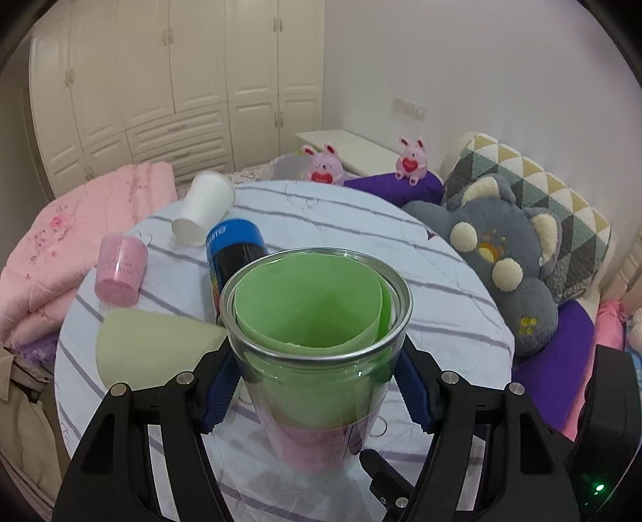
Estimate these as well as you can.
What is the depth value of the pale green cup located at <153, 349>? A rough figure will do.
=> 13 centimeters
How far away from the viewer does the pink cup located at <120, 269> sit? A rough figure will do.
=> 21 centimeters
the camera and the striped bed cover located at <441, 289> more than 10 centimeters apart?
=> Yes
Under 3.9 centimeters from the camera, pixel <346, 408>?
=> No
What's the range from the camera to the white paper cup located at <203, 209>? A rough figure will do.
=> 28 centimeters
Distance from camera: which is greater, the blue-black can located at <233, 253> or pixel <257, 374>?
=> The blue-black can located at <233, 253>
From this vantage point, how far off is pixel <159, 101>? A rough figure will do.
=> 117 centimeters
